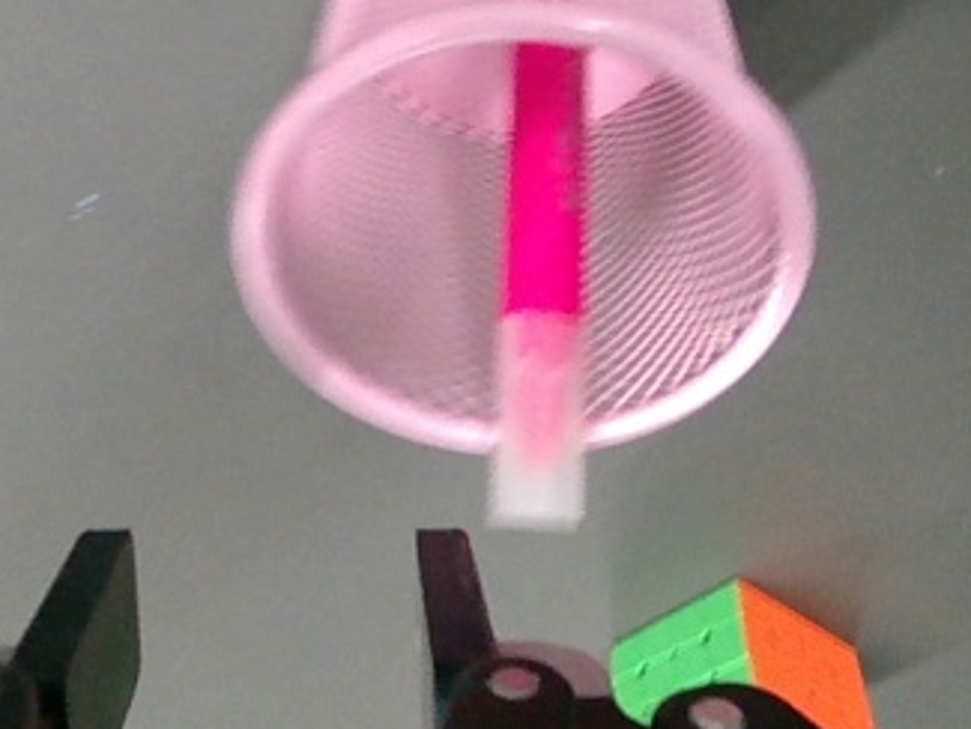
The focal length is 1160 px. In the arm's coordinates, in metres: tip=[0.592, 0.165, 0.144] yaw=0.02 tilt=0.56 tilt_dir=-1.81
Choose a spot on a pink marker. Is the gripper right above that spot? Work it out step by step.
Pink marker: at (542, 198)
Spot straight below the gripper: (328, 401)
Gap right in the picture ≈ 0.035 m
Gap up in the picture ≈ 0.022 m
Picture right, in the arm's axes = (cos(yaw), sin(yaw)) = (cos(0.02), sin(0.02)) = (1.000, 0.020)
Picture up, in the arm's axes = (-sin(yaw), cos(yaw)) = (-0.020, 1.000)
Move = gap right × picture right + gap up × picture up = 0.035 × (1.000, 0.020) + 0.022 × (-0.020, 1.000) = (0.035, 0.023) m
New position = tip + move = (0.592, 0.165) + (0.035, 0.023) = (0.627, 0.188) m
Length of the move = √(0.035² + 0.023²) = 0.042 m
Lined up (within 0.02 m)? 0.042 ≥ 0.02, so no
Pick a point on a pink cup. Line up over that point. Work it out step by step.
Pink cup: at (368, 165)
Spot straight below the gripper: (328, 401)
Gap right in the picture ≈ 0.000 m
Gap up in the picture ≈ 0.014 m
Picture right, in the arm's axes = (cos(yaw), sin(yaw)) = (cos(0.02), sin(0.02)) = (1.000, 0.020)
Picture up, in the arm's axes = (-sin(yaw), cos(yaw)) = (-0.020, 1.000)
Move = gap right × picture right + gap up × picture up = 0.000 × (1.000, 0.020) + 0.014 × (-0.020, 1.000) = (0.000, 0.014) m
New position = tip + move = (0.592, 0.165) + (0.000, 0.014) = (0.592, 0.179) m
Length of the move = √(0.000² + 0.014²) = 0.014 m
Lined up to begin with (within 0.02 m)? 0.014 < 0.02, so yes
